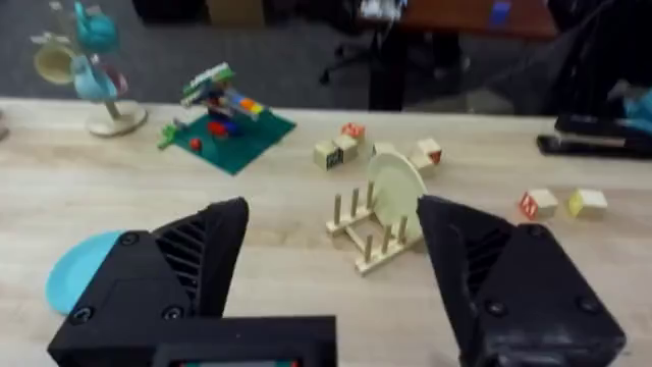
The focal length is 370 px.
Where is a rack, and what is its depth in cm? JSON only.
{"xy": [369, 243], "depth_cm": 43.1}
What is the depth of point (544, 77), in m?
2.452
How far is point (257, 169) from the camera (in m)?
0.587
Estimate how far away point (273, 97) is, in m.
2.343
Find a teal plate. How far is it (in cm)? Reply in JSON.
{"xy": [83, 270], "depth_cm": 45.6}
